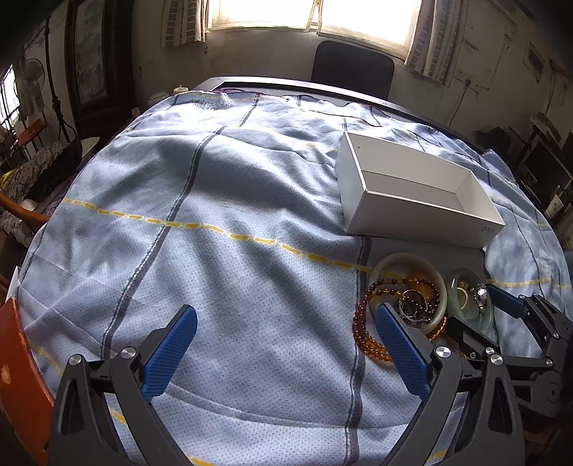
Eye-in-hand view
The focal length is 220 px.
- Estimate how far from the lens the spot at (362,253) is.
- about 0.164 meters
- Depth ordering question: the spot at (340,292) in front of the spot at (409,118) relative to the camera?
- yes
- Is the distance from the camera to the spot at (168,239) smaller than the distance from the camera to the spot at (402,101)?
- yes
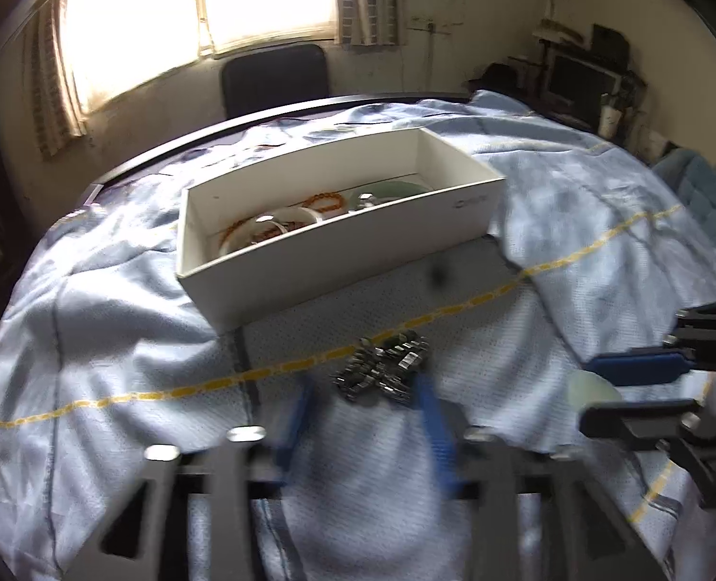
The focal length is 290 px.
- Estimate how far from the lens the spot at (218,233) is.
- about 0.199 meters
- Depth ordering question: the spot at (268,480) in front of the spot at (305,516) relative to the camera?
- yes
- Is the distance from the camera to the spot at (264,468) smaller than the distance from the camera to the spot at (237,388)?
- yes
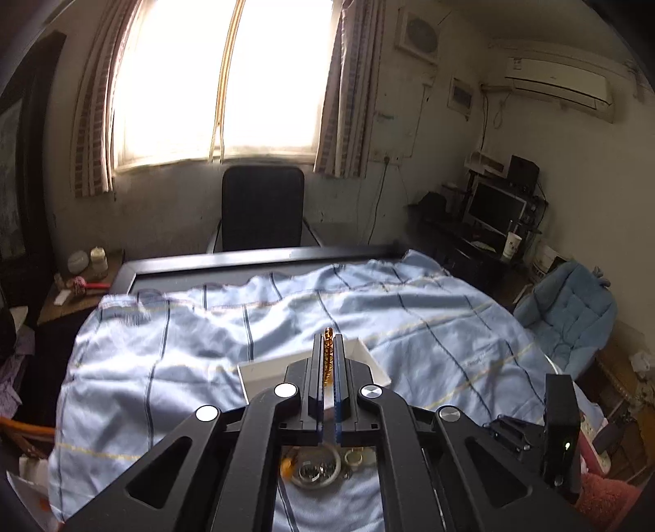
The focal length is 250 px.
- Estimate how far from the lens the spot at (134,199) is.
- about 0.974 meters
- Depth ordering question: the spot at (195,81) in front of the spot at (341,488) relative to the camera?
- no
